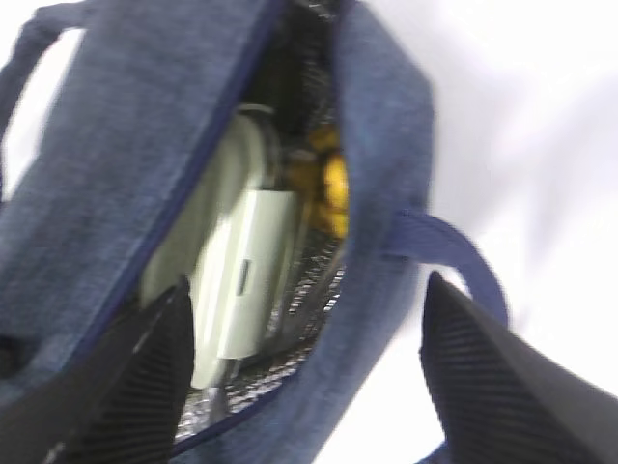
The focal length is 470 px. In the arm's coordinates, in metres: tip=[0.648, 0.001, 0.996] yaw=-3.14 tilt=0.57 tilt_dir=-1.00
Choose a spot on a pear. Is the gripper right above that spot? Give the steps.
Pear: pixel (328, 185)
Spot straight below the gripper: (401, 266)
Gap right in the picture ≈ -0.032 m
Gap up in the picture ≈ 0.048 m
Picture right, in the arm's axes = (cos(yaw), sin(yaw)) = (cos(-3.14), sin(-3.14)) = (-1.000, -0.002)
Picture up, in the arm's axes = (-sin(yaw), cos(yaw)) = (0.002, -1.000)
Move = gap right * picture right + gap up * picture up = -0.032 * (-1.000, -0.002) + 0.048 * (0.002, -1.000) = (0.032, -0.048) m
New position = tip + move = (0.648, 0.001) + (0.032, -0.048) = (0.680, -0.047) m
Distance to move = sqrt(0.032^2 + (-0.048)^2) = 0.058 m
Lined up (within 0.02 m)? 0.058 >= 0.02, so no
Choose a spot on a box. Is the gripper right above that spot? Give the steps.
Box: pixel (242, 280)
Spot straight below the gripper: (401, 266)
Gap right in the picture ≈ -0.062 m
Gap up in the picture ≈ -0.001 m
Picture right, in the arm's axes = (cos(yaw), sin(yaw)) = (cos(-3.14), sin(-3.14)) = (-1.000, -0.002)
Picture up, in the arm's axes = (-sin(yaw), cos(yaw)) = (0.002, -1.000)
Move = gap right * picture right + gap up * picture up = -0.062 * (-1.000, -0.002) + (-0.001) * (0.002, -1.000) = (0.062, 0.001) m
New position = tip + move = (0.648, 0.001) + (0.062, 0.001) = (0.710, 0.002) m
Distance to move = sqrt(0.062^2 + 0.001^2) = 0.062 m
Lined up (within 0.02 m)? 0.062 >= 0.02, so no
